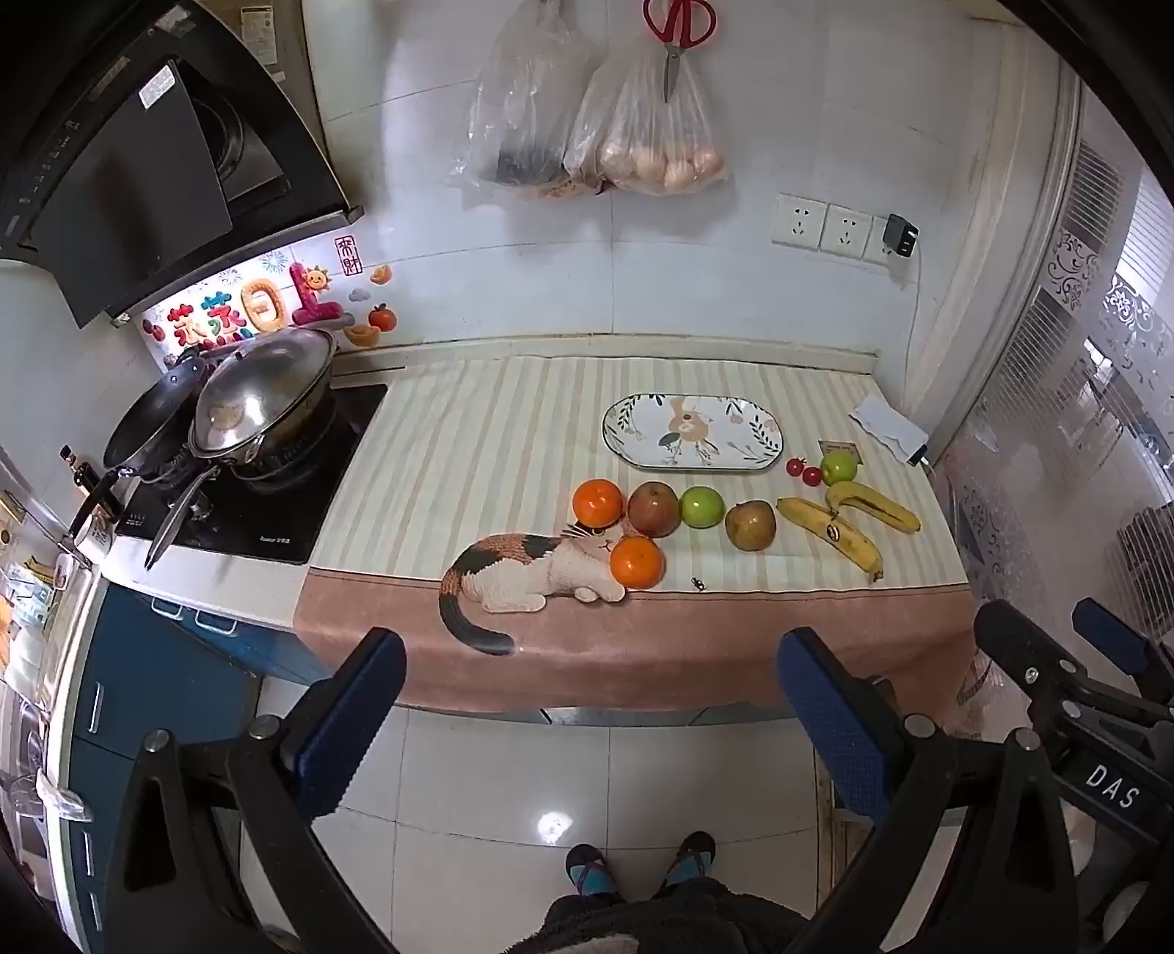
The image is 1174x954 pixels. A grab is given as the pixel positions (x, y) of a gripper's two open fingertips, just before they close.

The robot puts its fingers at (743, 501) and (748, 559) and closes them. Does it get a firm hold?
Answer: Yes

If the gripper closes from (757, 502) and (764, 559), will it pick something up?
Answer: Yes

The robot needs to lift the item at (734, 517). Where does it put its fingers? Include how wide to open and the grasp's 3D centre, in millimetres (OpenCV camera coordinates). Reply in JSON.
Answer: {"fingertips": [[717, 525], [780, 530]], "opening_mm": 87, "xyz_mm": [204, 37, 554]}

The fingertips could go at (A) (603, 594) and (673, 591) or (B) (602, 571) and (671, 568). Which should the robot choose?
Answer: B

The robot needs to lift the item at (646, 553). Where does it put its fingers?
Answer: [[603, 564], [670, 572]]

